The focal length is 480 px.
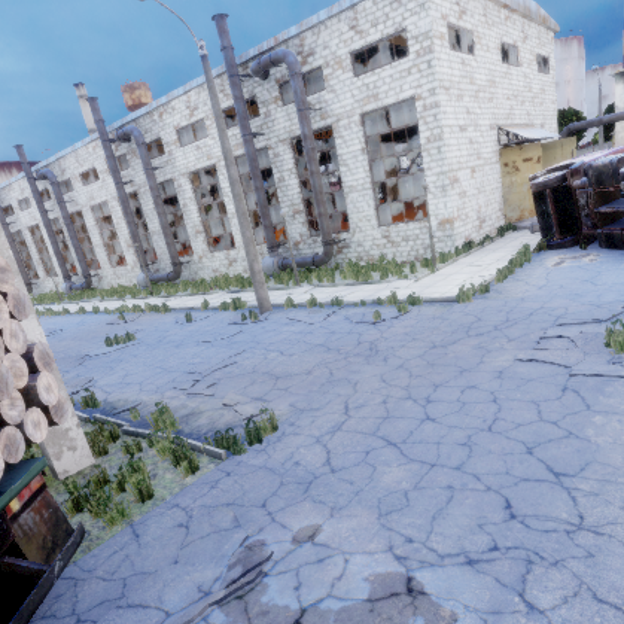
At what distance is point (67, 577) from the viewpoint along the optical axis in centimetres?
525

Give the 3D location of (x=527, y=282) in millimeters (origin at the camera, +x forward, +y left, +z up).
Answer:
(14312, -6532, 854)

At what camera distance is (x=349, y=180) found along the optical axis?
79.8 ft

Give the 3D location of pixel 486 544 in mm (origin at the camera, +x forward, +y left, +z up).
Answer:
(4377, -1698, -2266)

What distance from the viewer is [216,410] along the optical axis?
9.35 metres

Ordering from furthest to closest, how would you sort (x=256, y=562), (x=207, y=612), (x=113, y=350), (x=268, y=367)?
1. (x=113, y=350)
2. (x=268, y=367)
3. (x=256, y=562)
4. (x=207, y=612)

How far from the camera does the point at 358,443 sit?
22.5ft

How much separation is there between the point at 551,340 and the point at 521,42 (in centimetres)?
2567

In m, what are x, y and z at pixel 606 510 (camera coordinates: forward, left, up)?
(4.48, -2.95, -1.98)

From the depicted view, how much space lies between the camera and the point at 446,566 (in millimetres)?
4212

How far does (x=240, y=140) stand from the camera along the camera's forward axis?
28135 millimetres

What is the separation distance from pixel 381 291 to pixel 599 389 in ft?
35.9

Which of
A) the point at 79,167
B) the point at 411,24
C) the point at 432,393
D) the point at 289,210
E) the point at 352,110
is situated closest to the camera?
the point at 432,393

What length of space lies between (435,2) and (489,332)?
16015mm

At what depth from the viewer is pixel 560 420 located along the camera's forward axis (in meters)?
6.29

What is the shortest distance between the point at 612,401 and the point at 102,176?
39303mm

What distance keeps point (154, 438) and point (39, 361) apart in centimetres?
348

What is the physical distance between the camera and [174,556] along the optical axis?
5.21m

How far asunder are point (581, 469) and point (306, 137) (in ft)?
70.0

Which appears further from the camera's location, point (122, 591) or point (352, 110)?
point (352, 110)

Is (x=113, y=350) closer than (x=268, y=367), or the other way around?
(x=268, y=367)

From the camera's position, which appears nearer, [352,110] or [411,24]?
[411,24]

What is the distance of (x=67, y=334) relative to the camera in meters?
22.8
